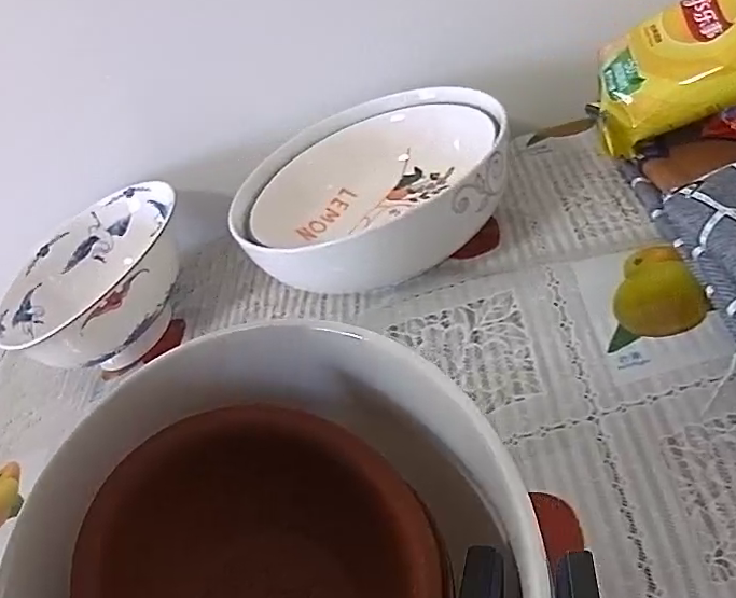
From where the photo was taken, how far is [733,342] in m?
0.297

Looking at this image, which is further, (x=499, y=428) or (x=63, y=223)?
(x=63, y=223)

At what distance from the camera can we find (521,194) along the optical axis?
46.0cm

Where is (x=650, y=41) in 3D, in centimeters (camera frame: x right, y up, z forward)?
(18.4, 18.7, 41.0)

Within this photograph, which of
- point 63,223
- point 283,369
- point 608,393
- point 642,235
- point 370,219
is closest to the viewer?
point 283,369

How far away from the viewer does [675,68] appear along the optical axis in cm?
38.4

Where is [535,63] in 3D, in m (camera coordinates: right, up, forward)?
(0.127, 0.198, 0.514)

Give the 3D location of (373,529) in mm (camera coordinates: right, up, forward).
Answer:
(0, -43, 119)

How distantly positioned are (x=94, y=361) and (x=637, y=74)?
0.424 metres

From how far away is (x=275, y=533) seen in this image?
0.422 ft

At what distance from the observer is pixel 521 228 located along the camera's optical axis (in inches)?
16.94

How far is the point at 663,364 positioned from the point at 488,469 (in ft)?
0.774

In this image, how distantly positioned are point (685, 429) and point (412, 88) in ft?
1.193

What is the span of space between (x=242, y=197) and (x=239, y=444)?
36.2 cm

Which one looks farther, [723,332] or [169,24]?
[169,24]

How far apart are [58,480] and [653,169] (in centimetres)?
39.4

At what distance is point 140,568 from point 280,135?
469 millimetres

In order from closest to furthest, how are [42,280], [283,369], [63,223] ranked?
[283,369]
[42,280]
[63,223]

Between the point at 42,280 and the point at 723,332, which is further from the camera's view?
the point at 42,280

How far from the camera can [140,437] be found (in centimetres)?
14.5

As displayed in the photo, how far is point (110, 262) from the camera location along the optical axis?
1.837ft

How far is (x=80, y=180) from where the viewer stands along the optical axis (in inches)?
22.14

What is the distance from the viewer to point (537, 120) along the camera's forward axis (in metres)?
0.540
